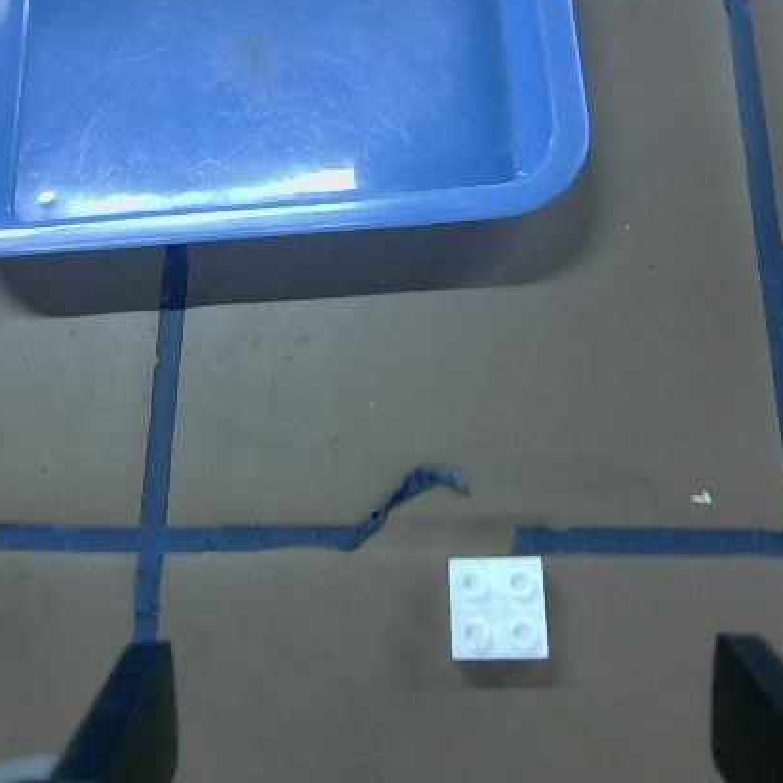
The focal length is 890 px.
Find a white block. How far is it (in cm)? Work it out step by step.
Pixel: (498, 616)
Edges: (496, 559), (499, 660)
Size in pixels = √((499 - 496)² + (660 - 559)²) = 101 px
True size ≈ 3.2 cm
Depth = focal length × true size / size in pixels = 890 × 3.2 / 101 = 28.2 cm
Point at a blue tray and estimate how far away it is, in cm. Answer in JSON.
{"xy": [181, 63], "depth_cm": 39.6}
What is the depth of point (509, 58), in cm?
38.1
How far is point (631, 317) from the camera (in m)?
0.345
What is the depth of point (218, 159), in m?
0.380
